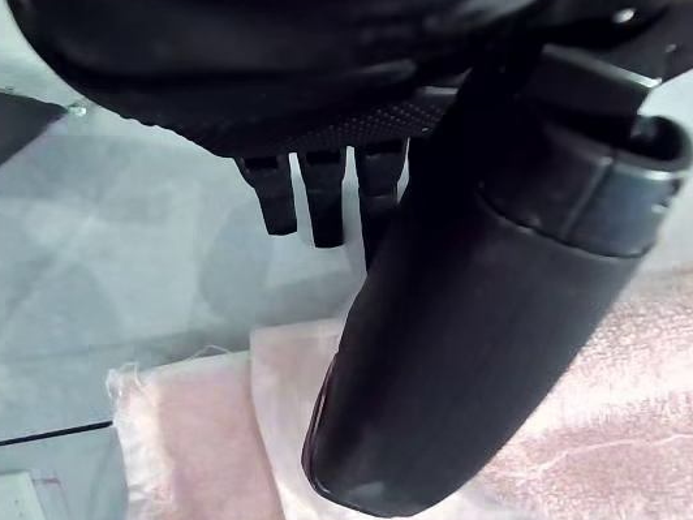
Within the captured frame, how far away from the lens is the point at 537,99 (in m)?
0.046

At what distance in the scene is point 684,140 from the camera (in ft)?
0.161

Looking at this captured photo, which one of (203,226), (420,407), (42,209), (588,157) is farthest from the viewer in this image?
(42,209)

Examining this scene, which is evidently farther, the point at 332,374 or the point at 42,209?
the point at 42,209

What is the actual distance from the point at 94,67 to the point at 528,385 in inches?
3.12

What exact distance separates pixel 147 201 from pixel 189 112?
24.5 cm

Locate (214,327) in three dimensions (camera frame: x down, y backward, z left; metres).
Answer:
(0.046, -0.271, 0.089)

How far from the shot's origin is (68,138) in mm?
308

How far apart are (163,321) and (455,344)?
27.5cm

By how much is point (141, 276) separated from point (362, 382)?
0.889 feet

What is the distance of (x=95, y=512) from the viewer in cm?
34.6

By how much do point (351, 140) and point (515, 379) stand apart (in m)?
0.053

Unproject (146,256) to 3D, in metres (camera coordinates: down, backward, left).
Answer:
(-0.003, -0.290, 0.144)

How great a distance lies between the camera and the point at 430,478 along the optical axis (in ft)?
0.244

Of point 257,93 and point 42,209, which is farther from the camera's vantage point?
point 42,209

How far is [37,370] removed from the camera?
1.170ft

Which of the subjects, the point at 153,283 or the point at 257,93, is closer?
the point at 257,93

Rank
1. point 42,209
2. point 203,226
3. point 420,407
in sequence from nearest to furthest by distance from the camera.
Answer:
point 420,407 → point 203,226 → point 42,209

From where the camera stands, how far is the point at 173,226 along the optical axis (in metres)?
0.277

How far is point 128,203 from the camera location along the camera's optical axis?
0.957 feet

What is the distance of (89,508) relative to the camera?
349 mm

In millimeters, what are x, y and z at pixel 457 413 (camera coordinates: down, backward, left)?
(25, -65, -19)

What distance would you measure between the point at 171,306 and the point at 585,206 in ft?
0.940
